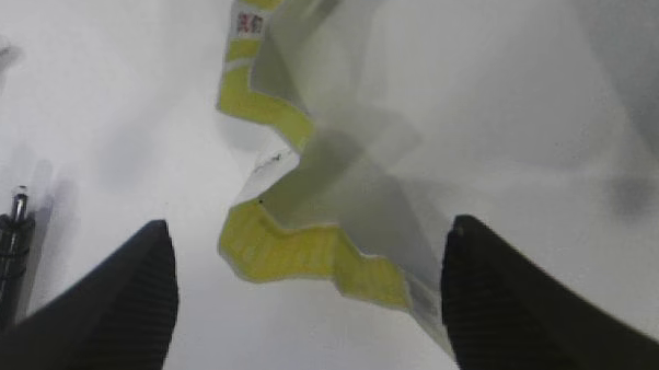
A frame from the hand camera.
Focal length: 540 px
Q1. How much approach distance remains between the fingertips and the waste paper at pixel [309, 175]? Reply in plain English.
A1. About 4.2 cm along the axis.

Q2. I need to line up with the waste paper at pixel [309, 175]. How far sideways? Reply in plain English.
A2. Roughly 0.2 cm to the right for the waste paper at pixel [309, 175].

